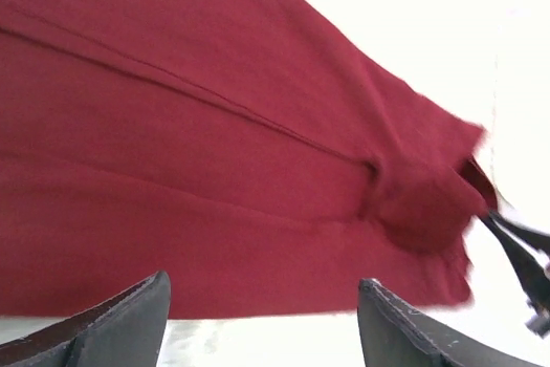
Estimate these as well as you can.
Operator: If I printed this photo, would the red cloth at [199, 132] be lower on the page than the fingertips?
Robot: no
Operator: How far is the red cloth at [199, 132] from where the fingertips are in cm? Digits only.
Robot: 16.9
